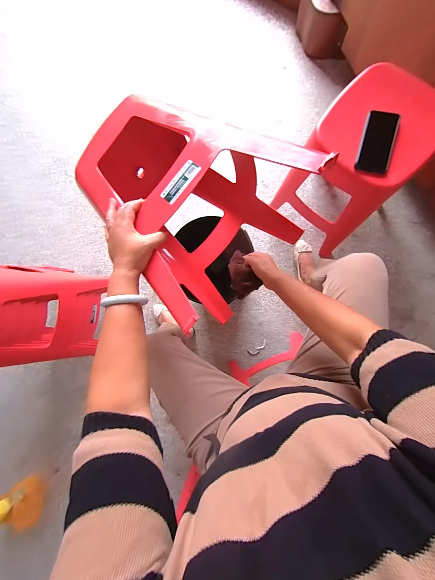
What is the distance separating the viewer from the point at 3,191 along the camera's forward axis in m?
1.244

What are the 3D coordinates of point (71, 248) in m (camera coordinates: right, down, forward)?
(-0.814, -0.231, 1.190)

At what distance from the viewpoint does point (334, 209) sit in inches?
40.59

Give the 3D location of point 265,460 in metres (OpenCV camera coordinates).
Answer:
(0.054, 0.192, 0.242)

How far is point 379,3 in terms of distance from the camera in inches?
29.48

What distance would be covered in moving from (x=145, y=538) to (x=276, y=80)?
1.658 metres

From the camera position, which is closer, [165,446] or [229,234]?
[229,234]

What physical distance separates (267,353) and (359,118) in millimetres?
884

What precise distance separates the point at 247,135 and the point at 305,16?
47.19 inches

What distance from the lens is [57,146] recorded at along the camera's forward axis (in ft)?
3.916

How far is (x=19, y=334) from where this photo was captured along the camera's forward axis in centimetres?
65.7

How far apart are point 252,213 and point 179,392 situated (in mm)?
554

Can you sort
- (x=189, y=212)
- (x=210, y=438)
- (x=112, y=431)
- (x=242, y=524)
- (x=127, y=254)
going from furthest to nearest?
1. (x=189, y=212)
2. (x=210, y=438)
3. (x=127, y=254)
4. (x=112, y=431)
5. (x=242, y=524)

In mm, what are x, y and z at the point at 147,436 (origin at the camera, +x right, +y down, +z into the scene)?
(-88, 183, 268)

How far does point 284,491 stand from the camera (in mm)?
208

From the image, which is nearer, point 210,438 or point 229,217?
point 210,438

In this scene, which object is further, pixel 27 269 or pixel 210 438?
pixel 27 269

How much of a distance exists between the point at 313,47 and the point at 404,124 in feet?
2.867

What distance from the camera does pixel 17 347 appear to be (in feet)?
2.153

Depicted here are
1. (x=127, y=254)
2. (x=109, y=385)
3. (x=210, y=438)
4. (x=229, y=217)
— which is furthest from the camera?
(x=229, y=217)

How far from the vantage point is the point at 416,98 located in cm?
53.7

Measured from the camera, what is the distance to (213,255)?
716 millimetres

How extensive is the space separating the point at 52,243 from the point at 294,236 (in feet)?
4.168
